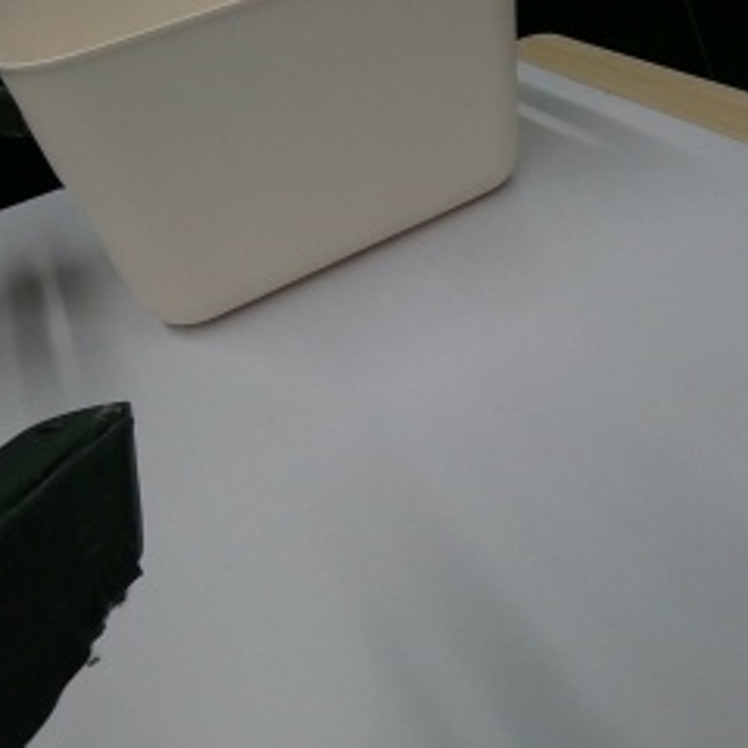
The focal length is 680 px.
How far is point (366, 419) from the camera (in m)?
0.30
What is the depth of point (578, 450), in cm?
26.3
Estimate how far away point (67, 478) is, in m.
0.07
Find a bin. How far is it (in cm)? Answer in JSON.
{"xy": [275, 132], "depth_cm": 32.0}
